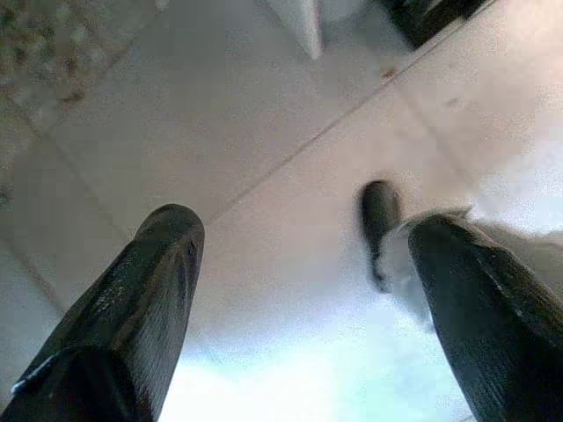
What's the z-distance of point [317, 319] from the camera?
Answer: 26.5 inches.
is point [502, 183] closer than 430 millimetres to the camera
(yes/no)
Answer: No.
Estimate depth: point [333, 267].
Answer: 25.8 inches.
